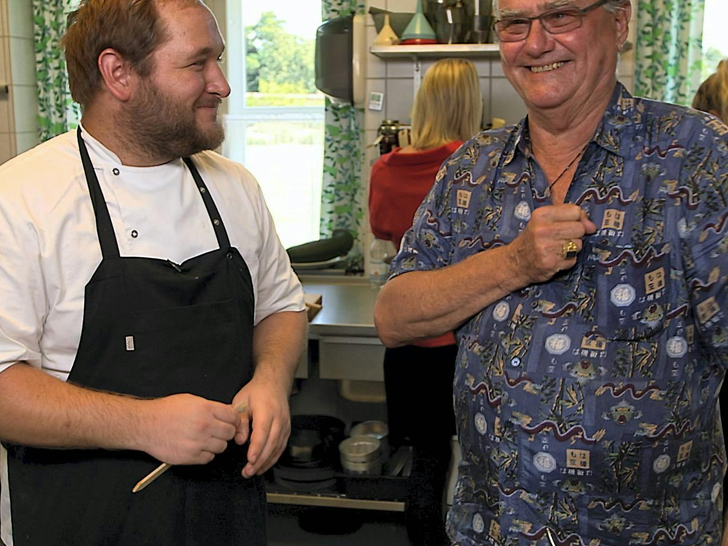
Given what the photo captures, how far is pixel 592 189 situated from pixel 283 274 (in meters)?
0.63

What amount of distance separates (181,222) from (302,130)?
271 centimetres

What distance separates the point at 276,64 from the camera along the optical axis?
4081mm

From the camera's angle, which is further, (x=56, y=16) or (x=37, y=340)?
(x=56, y=16)

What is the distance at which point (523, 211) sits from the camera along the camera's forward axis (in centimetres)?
137

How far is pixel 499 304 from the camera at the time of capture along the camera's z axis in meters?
1.33

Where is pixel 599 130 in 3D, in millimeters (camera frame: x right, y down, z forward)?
(353, -215, 1333)

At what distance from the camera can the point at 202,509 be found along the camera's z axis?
1.44 meters

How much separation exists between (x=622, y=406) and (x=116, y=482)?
2.56ft

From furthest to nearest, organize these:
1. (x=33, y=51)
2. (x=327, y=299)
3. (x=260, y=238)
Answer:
(x=33, y=51)
(x=327, y=299)
(x=260, y=238)

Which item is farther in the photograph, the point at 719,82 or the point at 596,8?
the point at 719,82

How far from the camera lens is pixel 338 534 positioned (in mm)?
3438

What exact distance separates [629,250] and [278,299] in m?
0.67

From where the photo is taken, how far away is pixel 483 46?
10.4 feet

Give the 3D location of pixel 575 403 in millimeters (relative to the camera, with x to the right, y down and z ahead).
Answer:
(300, 185, 1263)

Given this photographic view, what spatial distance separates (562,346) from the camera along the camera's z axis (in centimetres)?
127

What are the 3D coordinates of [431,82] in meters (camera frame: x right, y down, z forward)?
(0.22, -0.63, 2.90)

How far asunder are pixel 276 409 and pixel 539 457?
414 millimetres

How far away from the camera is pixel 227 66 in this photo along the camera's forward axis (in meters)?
4.13

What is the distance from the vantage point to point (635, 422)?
4.11 ft

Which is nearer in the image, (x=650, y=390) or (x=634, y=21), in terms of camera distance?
(x=650, y=390)

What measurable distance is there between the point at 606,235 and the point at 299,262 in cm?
255

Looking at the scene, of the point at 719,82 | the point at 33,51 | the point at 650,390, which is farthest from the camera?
the point at 33,51
